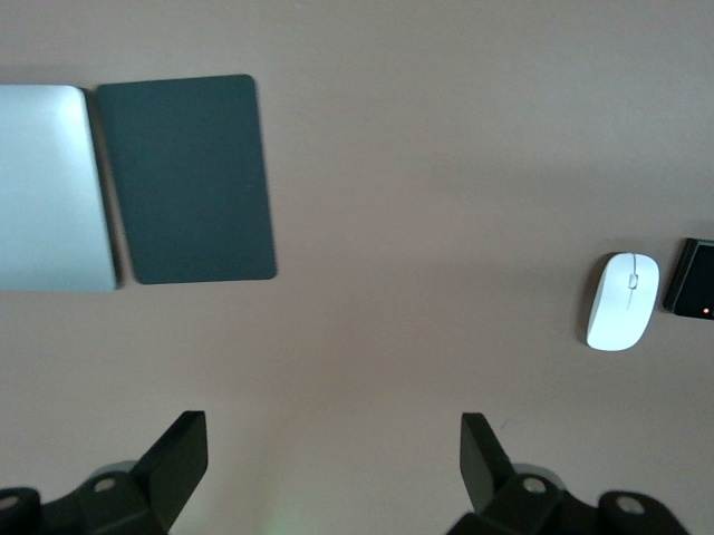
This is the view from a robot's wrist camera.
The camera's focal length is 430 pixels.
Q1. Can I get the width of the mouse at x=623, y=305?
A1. About 6.2 centimeters, judging by the image.

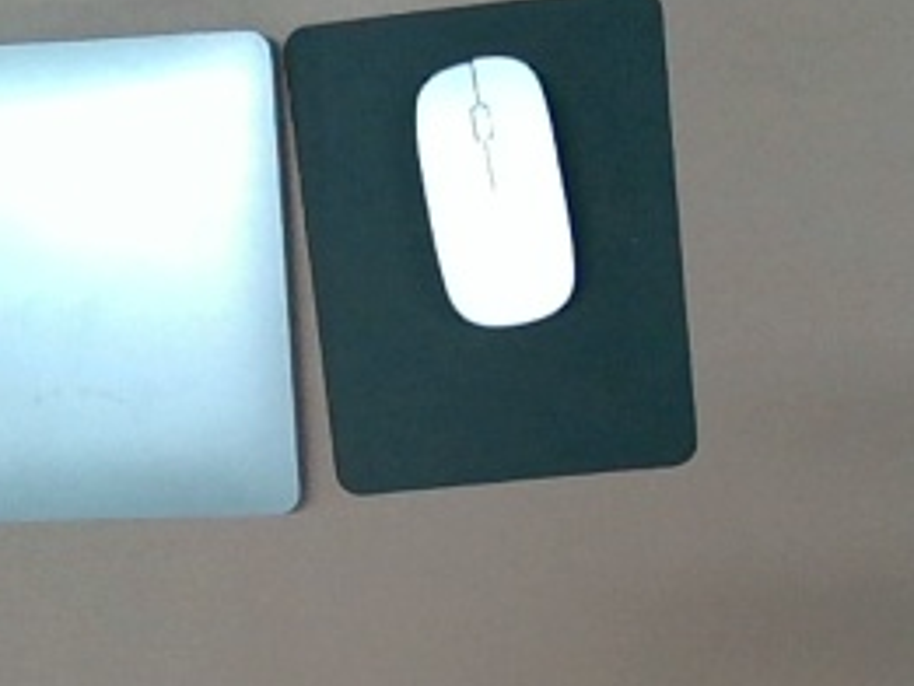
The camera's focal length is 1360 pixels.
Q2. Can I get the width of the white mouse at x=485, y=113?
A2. About 5.7 centimeters, judging by the image.

